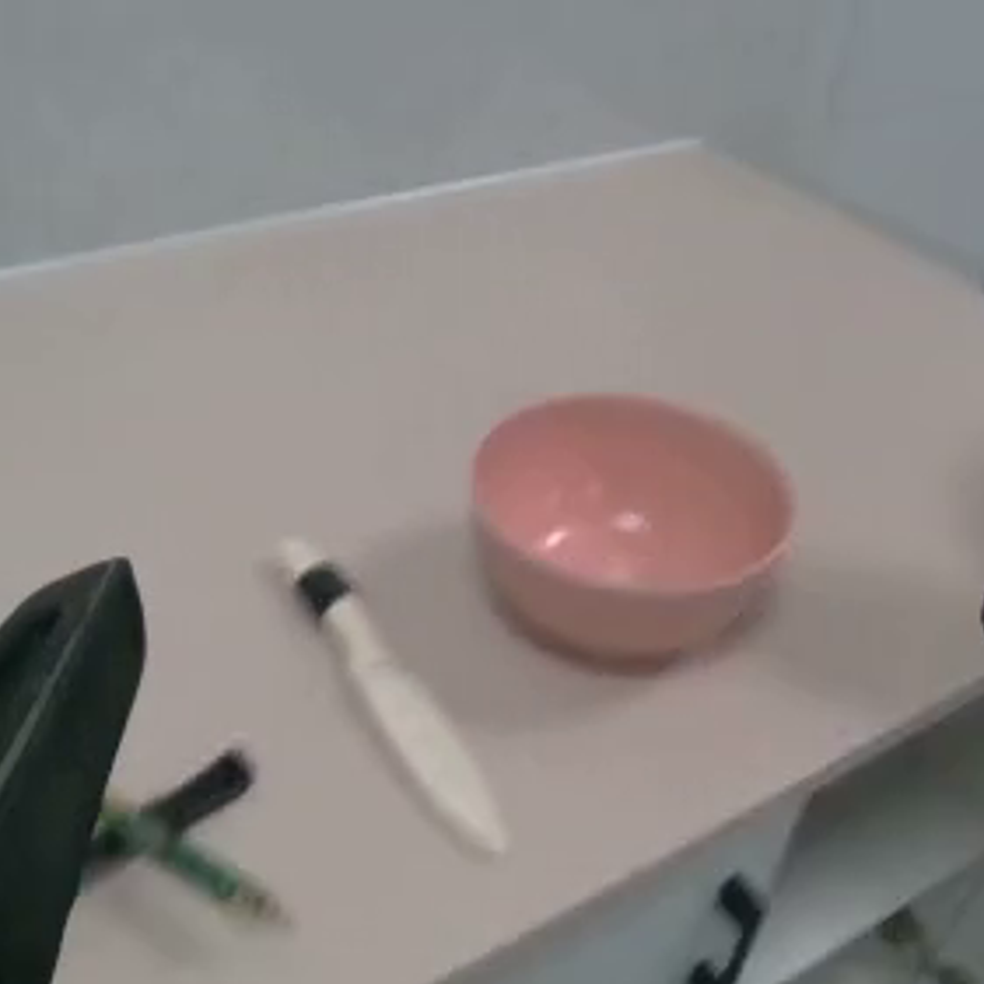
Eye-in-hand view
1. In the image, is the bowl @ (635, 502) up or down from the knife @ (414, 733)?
Up
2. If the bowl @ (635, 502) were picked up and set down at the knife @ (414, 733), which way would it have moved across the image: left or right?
Left
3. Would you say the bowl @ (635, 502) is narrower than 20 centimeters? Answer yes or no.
Yes
